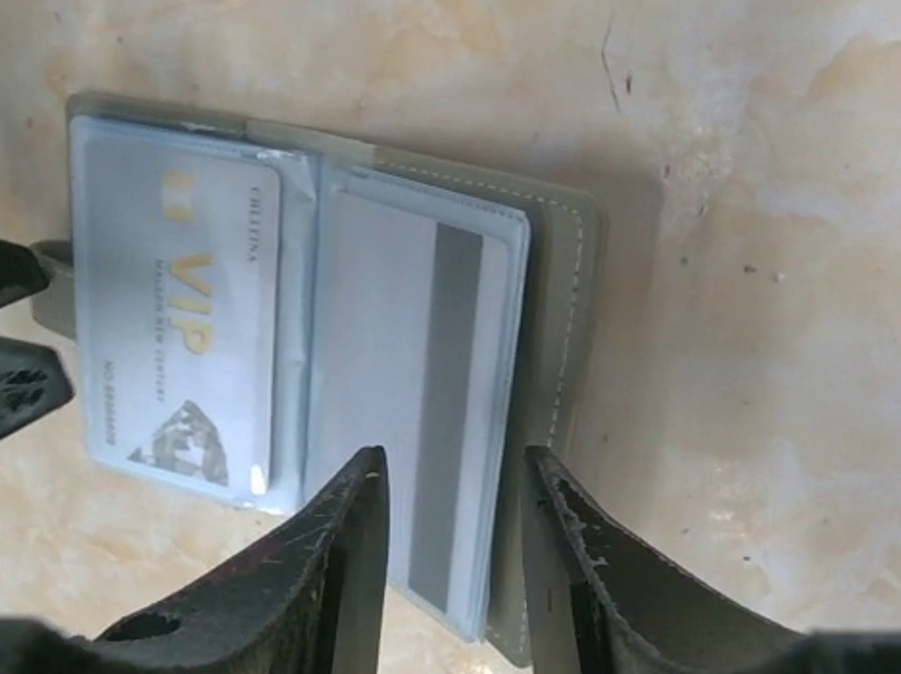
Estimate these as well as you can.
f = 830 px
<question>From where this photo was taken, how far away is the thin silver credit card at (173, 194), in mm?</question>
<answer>198 mm.</answer>
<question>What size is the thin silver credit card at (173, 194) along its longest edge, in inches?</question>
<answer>3.6 in.</answer>
